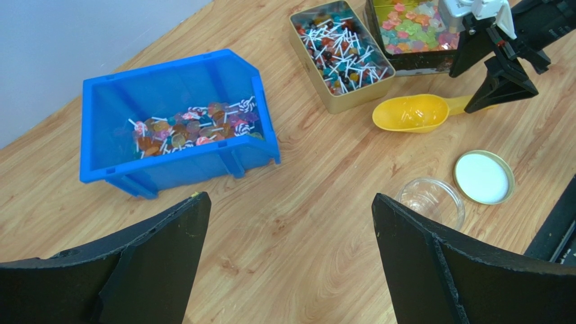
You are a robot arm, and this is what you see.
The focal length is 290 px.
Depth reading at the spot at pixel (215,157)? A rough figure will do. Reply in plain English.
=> About 38 centimetres from the camera.
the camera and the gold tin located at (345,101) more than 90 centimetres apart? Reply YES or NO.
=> NO
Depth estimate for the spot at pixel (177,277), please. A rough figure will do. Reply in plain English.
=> 11 centimetres or so.
